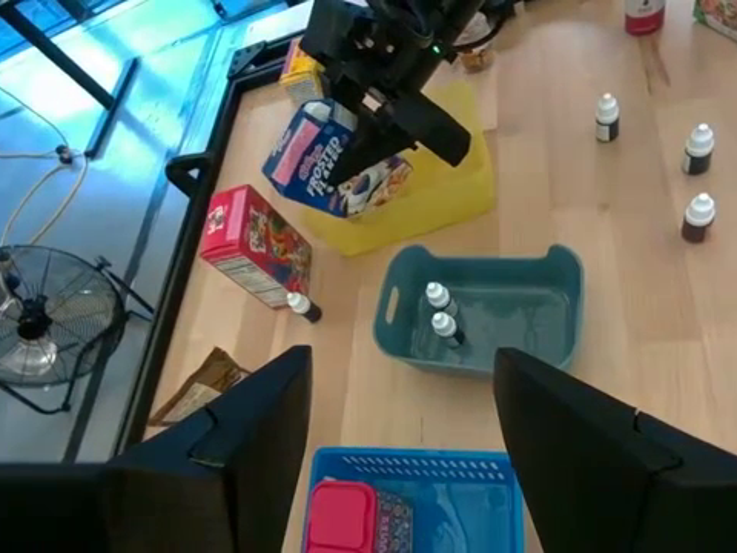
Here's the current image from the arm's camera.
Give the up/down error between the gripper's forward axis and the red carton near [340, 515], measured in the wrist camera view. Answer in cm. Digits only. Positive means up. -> -19.7
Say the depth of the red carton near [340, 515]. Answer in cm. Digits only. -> 32.1
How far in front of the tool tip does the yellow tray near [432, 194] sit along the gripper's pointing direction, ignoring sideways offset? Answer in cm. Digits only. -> 35.3
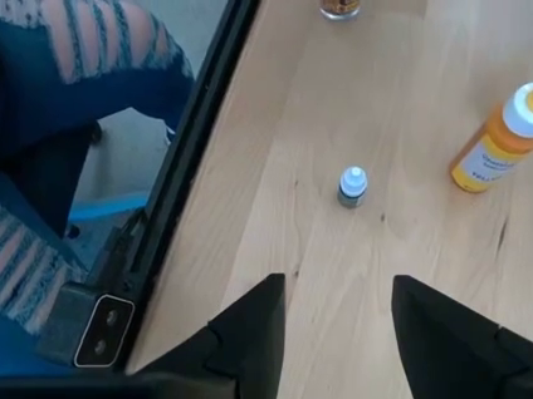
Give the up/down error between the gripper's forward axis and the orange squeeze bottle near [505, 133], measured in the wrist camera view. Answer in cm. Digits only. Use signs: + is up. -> 2.2
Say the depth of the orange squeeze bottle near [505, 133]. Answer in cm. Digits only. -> 23.6
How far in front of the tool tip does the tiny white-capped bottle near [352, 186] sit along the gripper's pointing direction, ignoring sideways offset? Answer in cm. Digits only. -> 16.8
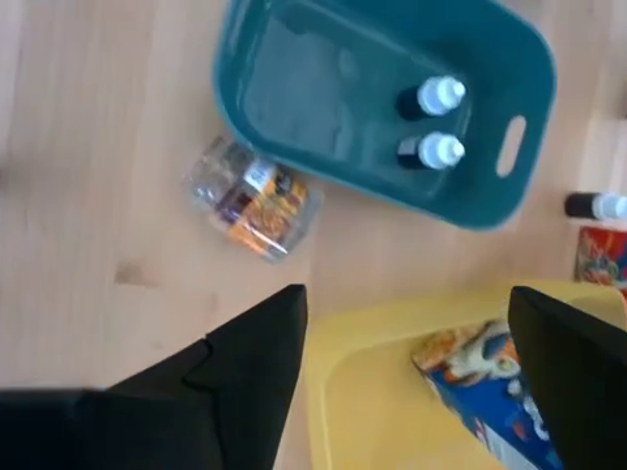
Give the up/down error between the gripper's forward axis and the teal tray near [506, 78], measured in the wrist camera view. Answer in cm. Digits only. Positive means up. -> 5.3
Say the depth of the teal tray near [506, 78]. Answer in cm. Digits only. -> 23.2
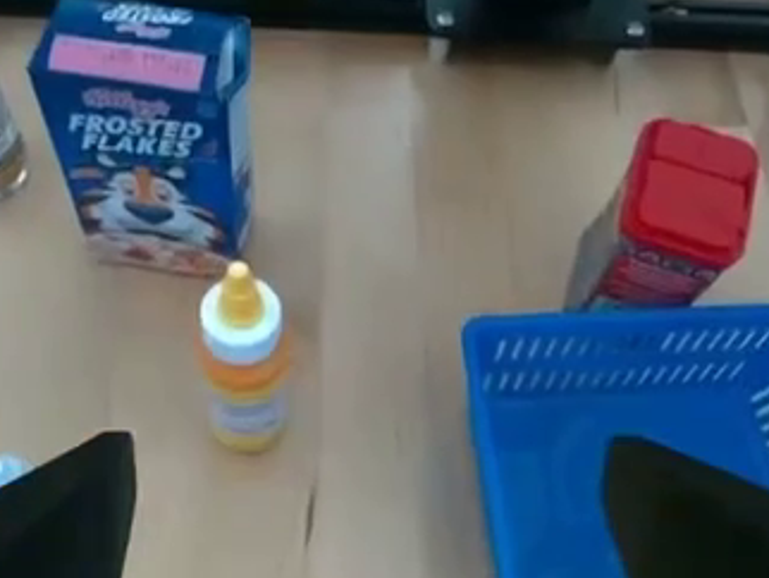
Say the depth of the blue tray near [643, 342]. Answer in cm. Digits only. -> 31.9
